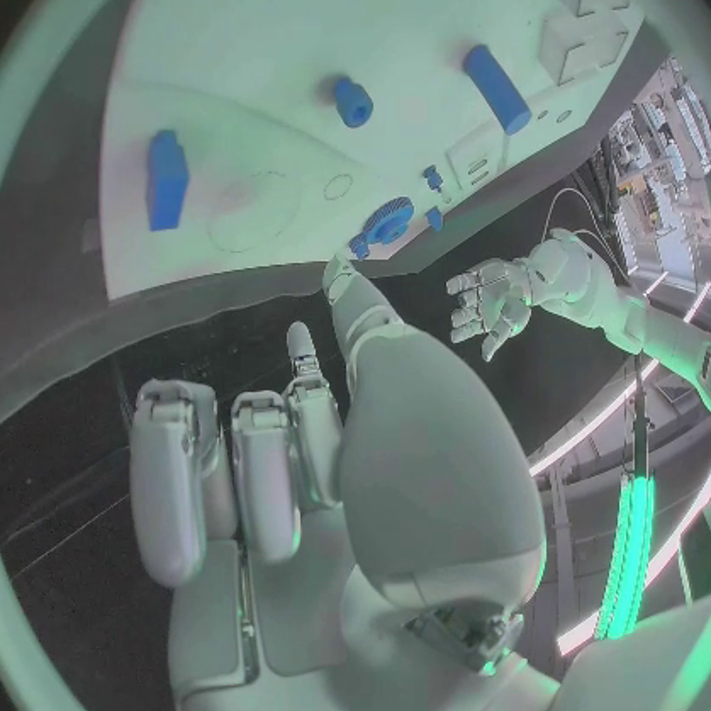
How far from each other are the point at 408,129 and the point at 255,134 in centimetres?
9.3

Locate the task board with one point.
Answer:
(272, 114)

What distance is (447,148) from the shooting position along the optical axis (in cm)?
16.2

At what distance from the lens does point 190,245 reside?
11.4 centimetres

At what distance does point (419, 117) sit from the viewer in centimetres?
11.2

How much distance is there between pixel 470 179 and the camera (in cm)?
22.3

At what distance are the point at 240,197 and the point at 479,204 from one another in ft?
1.405

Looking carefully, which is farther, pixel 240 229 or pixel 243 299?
pixel 243 299

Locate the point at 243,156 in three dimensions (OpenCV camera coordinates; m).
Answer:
(-0.054, -0.077, 0.088)

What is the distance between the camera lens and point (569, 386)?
3.159 ft

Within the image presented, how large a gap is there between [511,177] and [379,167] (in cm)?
32.1

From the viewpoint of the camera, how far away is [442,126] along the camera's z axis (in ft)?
0.426

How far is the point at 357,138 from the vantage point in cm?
10.2

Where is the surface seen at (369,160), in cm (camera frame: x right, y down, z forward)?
(0.8, -10.0, 12.6)

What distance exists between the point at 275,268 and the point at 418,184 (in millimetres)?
161

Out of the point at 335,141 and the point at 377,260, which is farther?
the point at 377,260

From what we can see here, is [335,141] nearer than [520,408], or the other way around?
[335,141]

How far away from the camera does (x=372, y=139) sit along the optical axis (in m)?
0.109
